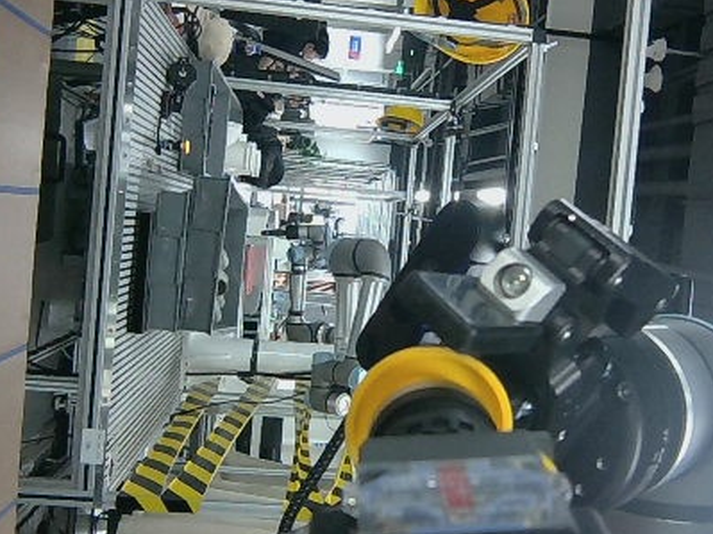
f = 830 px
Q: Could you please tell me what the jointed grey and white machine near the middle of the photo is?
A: It is a robot arm.
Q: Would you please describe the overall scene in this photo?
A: The photo shows an industrial or lab-style workspace seen sideways, with metal framing, a ribbed work surface holding grey bins, and robotic equipment. Part of the robot carrying the camera fills the lower right, while people and bright lights can be seen further back.
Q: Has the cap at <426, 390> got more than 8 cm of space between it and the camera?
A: Yes
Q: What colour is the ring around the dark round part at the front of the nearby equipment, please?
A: The ring is yellow.
